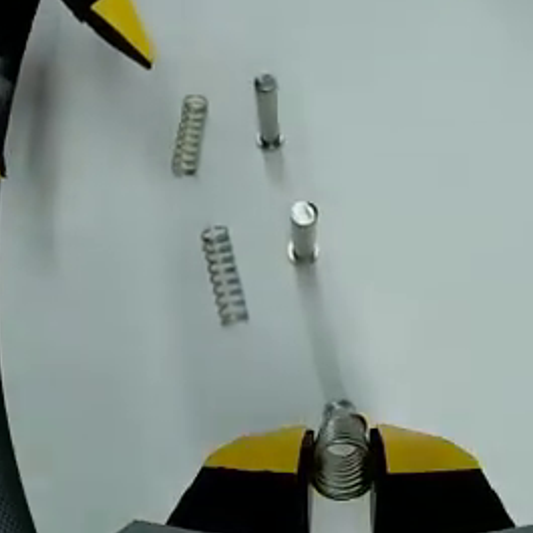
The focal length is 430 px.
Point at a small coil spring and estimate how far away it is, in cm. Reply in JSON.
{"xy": [218, 250], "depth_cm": 23.2}
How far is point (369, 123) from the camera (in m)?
0.265
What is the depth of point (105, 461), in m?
0.190
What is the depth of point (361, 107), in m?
0.269
